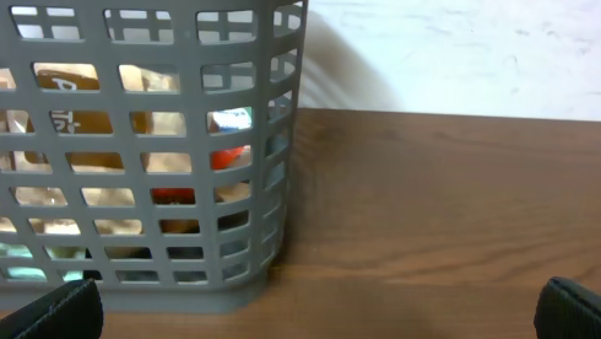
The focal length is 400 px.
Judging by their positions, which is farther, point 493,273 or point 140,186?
point 493,273

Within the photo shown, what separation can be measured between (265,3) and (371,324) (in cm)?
23.1

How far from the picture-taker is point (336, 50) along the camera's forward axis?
0.575 metres

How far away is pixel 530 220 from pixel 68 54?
41.3 centimetres

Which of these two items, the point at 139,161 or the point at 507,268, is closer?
the point at 139,161

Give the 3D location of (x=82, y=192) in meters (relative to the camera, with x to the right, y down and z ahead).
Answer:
(-0.116, 0.012, 0.219)

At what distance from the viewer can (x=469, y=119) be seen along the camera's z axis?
1.971 feet

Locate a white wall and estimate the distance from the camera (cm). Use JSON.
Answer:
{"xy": [510, 35], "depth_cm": 54.5}

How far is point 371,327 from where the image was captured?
288 mm

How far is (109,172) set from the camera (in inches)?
8.21

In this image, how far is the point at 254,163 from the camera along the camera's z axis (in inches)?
8.47

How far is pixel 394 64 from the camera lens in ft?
1.901

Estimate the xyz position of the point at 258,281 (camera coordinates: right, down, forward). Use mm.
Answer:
(-31, 83, 298)

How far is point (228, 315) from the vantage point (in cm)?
29.7

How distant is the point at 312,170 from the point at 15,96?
0.321m

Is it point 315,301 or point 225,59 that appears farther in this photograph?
point 315,301

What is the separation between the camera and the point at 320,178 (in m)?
0.453

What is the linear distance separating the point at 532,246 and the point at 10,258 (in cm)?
41.0
